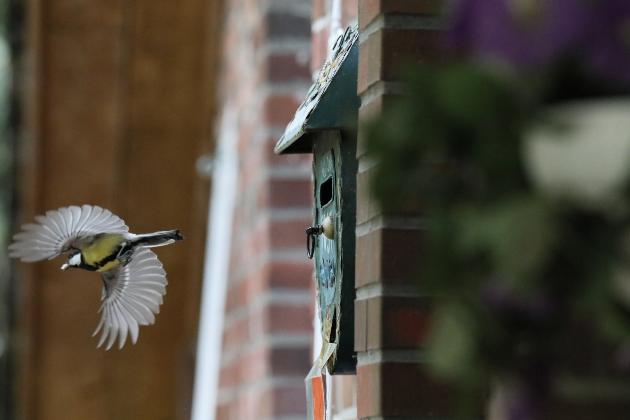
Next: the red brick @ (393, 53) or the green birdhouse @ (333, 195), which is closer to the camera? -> red brick
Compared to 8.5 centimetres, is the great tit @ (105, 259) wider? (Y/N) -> Y
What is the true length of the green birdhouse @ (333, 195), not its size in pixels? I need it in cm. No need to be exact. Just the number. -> 33
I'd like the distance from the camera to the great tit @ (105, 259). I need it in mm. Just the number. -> 1555
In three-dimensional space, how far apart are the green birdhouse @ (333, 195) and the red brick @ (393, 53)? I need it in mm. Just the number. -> 232
